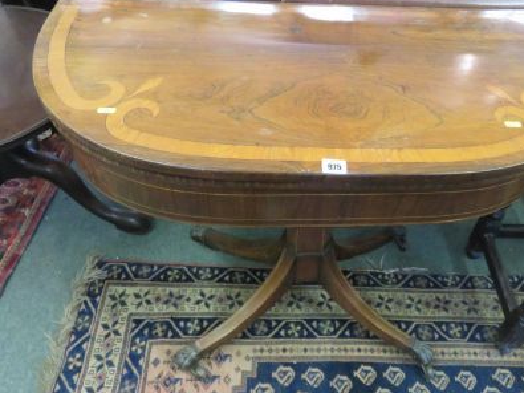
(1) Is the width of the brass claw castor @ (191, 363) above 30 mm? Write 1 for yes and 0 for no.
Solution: 1
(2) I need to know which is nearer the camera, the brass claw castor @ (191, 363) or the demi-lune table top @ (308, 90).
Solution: the demi-lune table top
